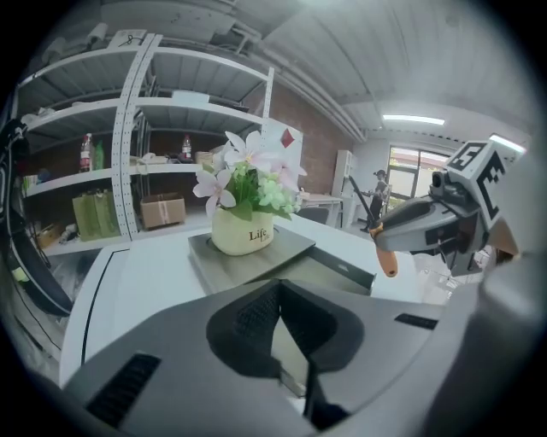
What's the camera depth reading for the spot at pixel x=222, y=118, in inches? No need to be exact. Number only.
33

Report the depth difference of the spot at pixel x=206, y=154 with respect to the spot at pixel x=203, y=192. In inches, please. No need to be exact. Number only.
24

How much distance separates the camera from the spot at pixel x=201, y=281, in inches? No need to be exact. Number only.
8

Range to the spot at pixel x=241, y=150, in inches? No need to be exact. Number only.
6

